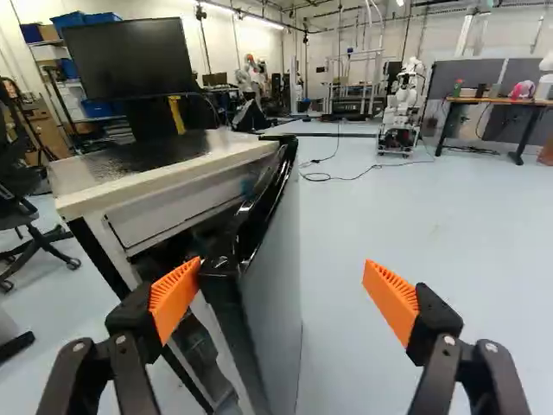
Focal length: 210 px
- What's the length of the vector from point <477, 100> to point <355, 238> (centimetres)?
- ~278 cm
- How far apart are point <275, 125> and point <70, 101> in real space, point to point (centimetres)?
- ~436 cm
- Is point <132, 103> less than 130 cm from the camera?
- no
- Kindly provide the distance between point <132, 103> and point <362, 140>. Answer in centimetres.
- ~396 cm
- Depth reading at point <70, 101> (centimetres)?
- ~308 cm
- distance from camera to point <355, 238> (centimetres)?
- ~144 cm
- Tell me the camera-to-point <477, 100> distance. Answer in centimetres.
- ~254 cm
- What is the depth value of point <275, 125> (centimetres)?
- ~603 cm
